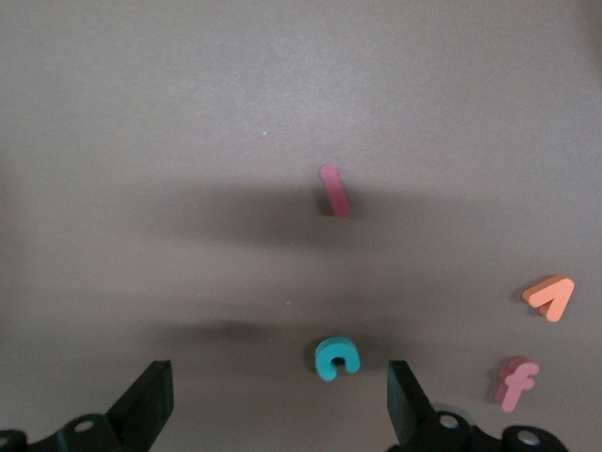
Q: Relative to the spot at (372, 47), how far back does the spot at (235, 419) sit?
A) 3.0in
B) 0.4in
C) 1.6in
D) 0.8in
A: C
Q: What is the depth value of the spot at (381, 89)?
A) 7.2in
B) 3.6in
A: A
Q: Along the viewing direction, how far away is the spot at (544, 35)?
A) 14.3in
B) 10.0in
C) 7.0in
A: C
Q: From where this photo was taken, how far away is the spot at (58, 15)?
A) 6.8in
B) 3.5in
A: A
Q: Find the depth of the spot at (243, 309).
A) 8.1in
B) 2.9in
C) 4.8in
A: A
